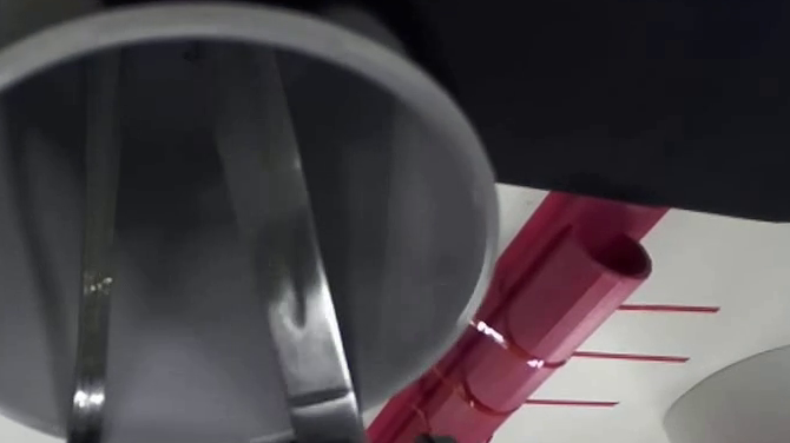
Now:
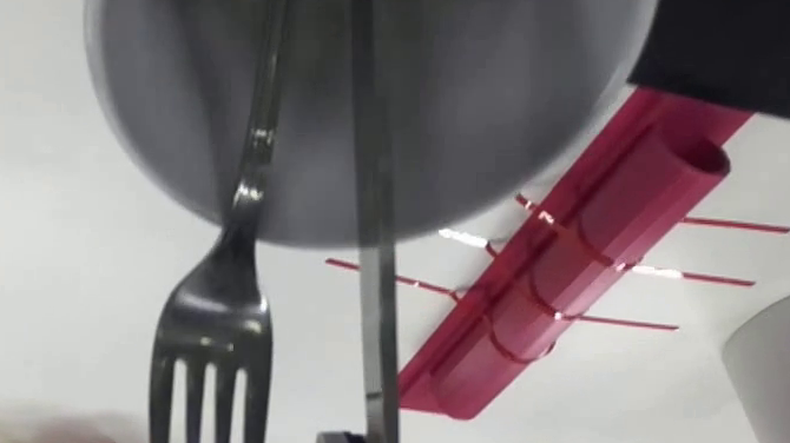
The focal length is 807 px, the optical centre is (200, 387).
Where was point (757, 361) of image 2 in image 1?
[697, 433]
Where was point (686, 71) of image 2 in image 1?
[589, 178]
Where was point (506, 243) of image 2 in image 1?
hidden
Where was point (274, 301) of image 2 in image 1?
hidden
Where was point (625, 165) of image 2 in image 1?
[545, 267]
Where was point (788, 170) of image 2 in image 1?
[710, 256]
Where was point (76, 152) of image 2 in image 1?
out of view
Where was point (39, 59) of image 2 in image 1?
out of view
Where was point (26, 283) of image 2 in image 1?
out of view
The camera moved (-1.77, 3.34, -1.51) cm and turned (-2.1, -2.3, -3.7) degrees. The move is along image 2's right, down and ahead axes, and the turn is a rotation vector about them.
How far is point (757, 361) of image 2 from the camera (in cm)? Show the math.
Same point in image 1: (697, 433)
Lens distortion: small
With the camera's turn undone = (697, 433) rotated by (2.1, 2.3, 3.7) degrees = (738, 438)
Parallax in y = 438 - 361 = 77 px
Pixels from centre = 438 - 387 = 51 px
Depth = (focal length * move down - pixels from centre * move ahead) / parallax = (807 * 3.34 - 51 * (-1.51)) / 77 = (2695.38 - (-77.01)) / 77 = 2772.39 / 77 = 36.0 cm
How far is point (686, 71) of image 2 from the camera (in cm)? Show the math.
Same point in image 1: (589, 178)
Lens distortion: small
With the camera's turn undone = (589, 178) rotated by (2.1, 2.3, 3.7) degrees = (648, 169)
Parallax in y = 169 - 71 = 98 px
Pixels from centre = 169 - 387 = -218 px
Depth = (focal length * move down - pixels from centre * move ahead) / parallax = (807 * 3.34 - (-218) * (-1.51)) / 98 = (2695.38 - 329.18) / 98 = 2366.2 / 98 = 24.1 cm
